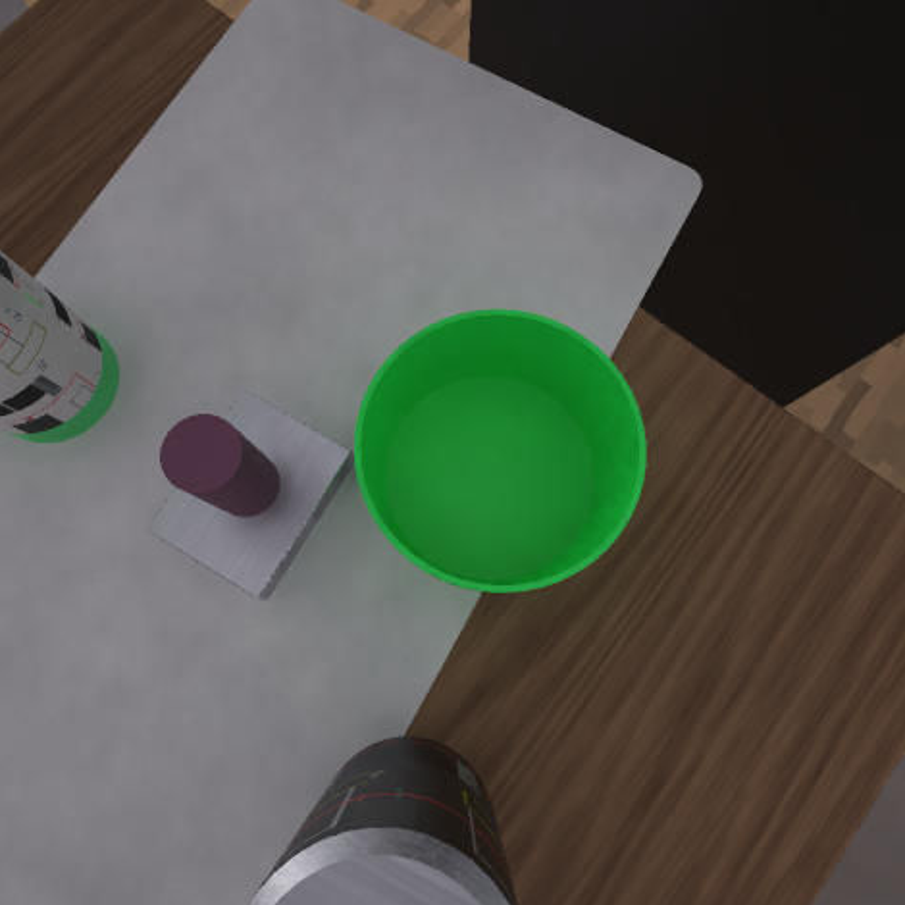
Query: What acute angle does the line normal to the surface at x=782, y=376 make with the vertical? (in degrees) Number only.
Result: 90
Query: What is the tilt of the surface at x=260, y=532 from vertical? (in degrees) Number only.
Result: 90
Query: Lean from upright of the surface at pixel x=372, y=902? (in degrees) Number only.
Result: 90
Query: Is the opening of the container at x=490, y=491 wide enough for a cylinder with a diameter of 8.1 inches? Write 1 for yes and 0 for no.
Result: 0
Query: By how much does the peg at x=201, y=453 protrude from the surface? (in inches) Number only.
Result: 2.0
